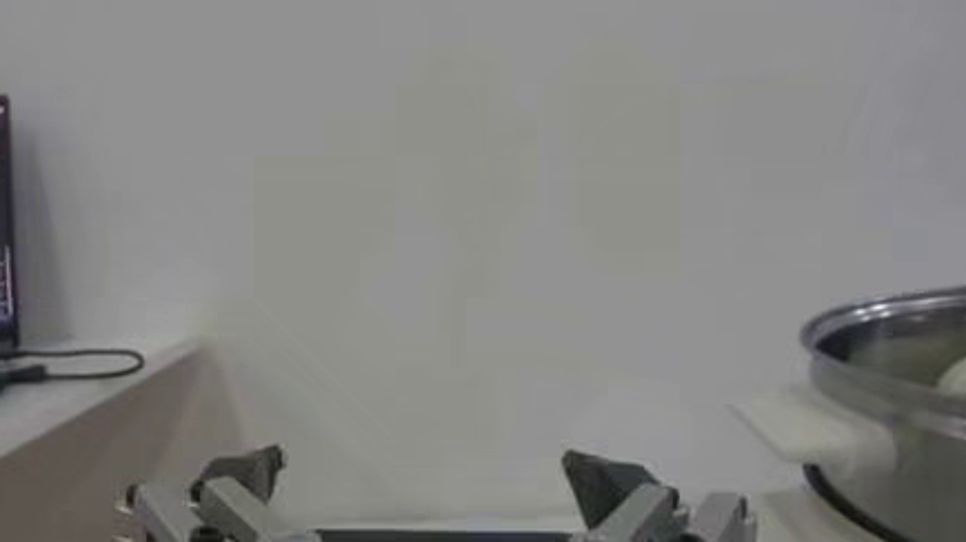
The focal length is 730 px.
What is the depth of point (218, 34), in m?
0.705
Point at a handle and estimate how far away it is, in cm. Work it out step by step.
Location: (811, 432)
Edge pixels: (750, 400), (886, 470)
Size in pixels = √((886 − 750)² + (470 − 400)²) = 153 px
Real size ≈ 6.9 cm
Distance = focal length × real size / size in pixels = 730 × 6.9 / 153 = 32.9 cm
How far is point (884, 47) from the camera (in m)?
0.605
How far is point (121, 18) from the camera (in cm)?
72.1
